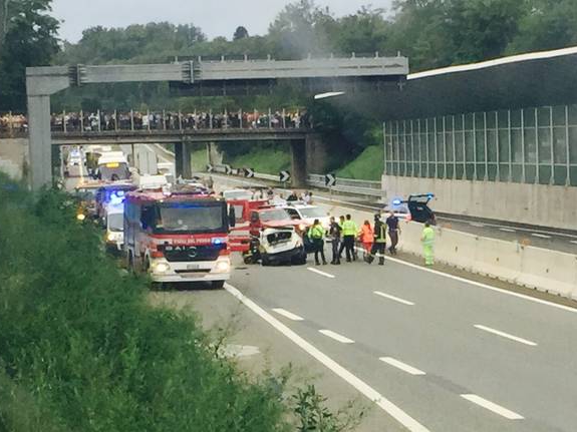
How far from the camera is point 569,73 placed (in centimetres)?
5057

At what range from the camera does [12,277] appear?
14.3 meters

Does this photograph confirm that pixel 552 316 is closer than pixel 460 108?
Yes

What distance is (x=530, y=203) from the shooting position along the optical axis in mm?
60846

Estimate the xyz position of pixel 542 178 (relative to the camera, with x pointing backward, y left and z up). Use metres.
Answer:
(-59.53, -11.32, 1.66)

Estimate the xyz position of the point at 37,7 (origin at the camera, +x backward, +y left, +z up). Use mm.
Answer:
(-43709, 8206, 6827)

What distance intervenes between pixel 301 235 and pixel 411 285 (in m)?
11.9

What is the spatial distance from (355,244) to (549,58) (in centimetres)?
1063

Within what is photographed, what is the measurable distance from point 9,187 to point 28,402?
96.4 feet

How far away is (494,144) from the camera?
2595 inches

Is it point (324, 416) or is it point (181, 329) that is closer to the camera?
point (324, 416)

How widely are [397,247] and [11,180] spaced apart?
13.6m

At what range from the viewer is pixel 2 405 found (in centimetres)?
888

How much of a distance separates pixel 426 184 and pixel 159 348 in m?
63.9

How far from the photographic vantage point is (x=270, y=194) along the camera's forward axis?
66.0 meters

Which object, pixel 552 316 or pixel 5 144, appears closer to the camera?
pixel 552 316

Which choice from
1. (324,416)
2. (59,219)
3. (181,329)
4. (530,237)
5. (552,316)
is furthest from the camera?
(530,237)

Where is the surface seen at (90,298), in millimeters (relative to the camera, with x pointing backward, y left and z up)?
(-15701, 2323, -967)

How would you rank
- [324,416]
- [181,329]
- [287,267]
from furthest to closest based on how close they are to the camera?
1. [287,267]
2. [181,329]
3. [324,416]

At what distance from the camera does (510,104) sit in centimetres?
6160

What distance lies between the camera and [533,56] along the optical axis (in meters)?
50.6

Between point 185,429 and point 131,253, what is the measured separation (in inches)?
1131

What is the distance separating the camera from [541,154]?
5975cm
